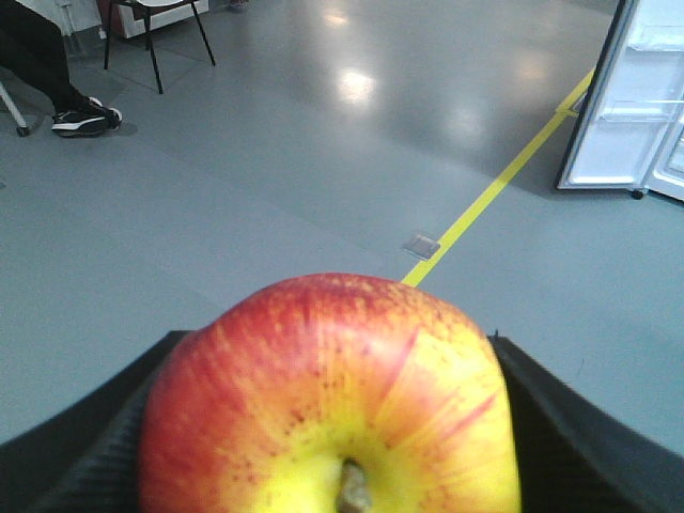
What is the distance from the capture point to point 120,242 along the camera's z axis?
2007 mm

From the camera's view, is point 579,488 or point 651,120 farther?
point 651,120

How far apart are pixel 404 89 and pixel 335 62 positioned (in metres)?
0.55

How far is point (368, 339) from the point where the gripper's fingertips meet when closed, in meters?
0.03

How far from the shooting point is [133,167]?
2.40 m

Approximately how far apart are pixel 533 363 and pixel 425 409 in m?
0.03

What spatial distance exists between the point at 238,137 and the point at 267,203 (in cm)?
58.6

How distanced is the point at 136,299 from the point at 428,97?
2.01 m

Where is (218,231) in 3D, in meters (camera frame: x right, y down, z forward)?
(-0.483, -0.030, 2.072)

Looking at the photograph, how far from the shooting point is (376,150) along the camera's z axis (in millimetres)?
2581

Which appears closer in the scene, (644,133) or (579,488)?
(579,488)

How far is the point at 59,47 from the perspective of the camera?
2.50 metres

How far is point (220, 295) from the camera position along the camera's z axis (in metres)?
1.81

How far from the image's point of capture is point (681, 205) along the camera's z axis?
7.531 ft

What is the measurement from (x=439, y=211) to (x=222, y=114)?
1.31 meters

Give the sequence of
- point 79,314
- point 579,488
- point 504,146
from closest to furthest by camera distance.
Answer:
point 579,488, point 79,314, point 504,146

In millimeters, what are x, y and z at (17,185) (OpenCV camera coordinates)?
(-1375, -227, 2260)

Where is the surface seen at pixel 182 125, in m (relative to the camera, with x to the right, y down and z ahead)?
(-0.813, -0.579, 2.703)

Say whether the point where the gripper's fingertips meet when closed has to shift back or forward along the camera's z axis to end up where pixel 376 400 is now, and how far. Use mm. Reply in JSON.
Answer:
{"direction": "back", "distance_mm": 34}

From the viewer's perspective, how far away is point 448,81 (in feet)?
10.57

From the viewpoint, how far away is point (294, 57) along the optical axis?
11.309 feet

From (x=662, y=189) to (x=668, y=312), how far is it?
74.4 centimetres

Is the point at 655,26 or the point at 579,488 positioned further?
the point at 655,26

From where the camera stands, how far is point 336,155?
2535 mm

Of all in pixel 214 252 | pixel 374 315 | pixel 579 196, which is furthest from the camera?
pixel 579 196

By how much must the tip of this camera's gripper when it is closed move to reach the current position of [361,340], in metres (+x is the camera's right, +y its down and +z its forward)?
(0.003, -0.013, -0.031)

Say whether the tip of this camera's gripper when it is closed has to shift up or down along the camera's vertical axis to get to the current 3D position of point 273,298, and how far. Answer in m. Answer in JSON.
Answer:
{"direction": "up", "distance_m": 0.019}
